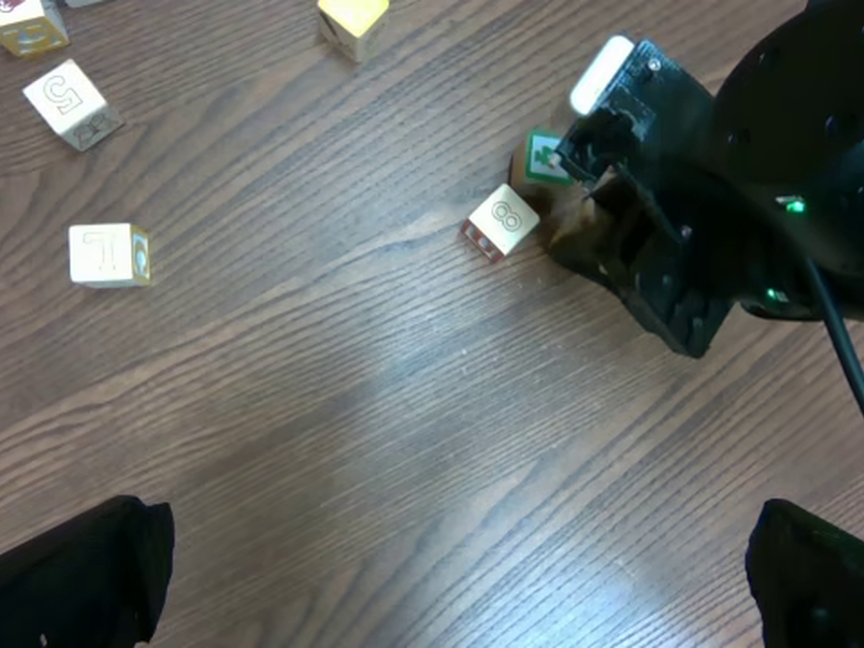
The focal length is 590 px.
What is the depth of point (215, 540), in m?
0.330
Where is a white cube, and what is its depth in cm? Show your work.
Location: (65, 98)
Endpoints: (50, 126), (94, 88)
Span in the image = sqrt((94 - 50)**2 + (126 - 88)**2) = 58 px
True span ~ 3.0 cm
Depth = focal length * true span / span in the image = 590 * 3.0 / 58 = 30.5 cm
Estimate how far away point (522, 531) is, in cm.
35.3
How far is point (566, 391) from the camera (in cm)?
36.2
